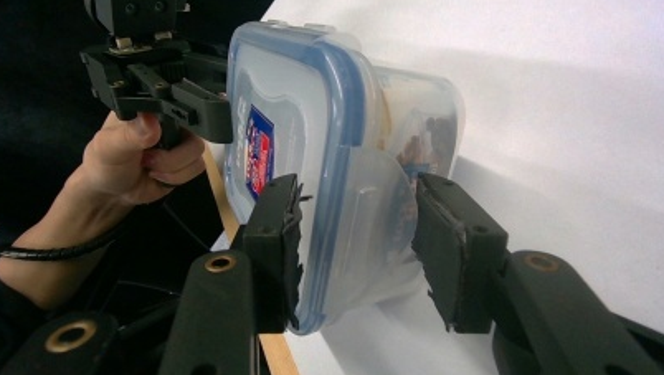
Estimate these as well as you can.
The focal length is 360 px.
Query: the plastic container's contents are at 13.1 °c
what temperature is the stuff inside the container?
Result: 13.1 °c
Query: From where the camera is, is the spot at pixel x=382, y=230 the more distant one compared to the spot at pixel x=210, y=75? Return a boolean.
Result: false
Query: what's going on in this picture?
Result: a clear plastic container with a blue-rimmed lid sits on a white surface between two black gripper jaws, while a hand on the left holds another black gripper-like device.
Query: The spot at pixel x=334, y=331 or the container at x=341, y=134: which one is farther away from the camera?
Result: The spot at pixel x=334, y=331 is the farther one.
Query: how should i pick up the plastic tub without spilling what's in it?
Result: grip the sides gently, keep the lid shut
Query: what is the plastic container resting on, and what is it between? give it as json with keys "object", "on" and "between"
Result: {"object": "plastic container", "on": "white surface", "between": "black gripper jaws"}
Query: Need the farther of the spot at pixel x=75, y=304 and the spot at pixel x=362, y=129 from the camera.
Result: The spot at pixel x=75, y=304 lies farther out.
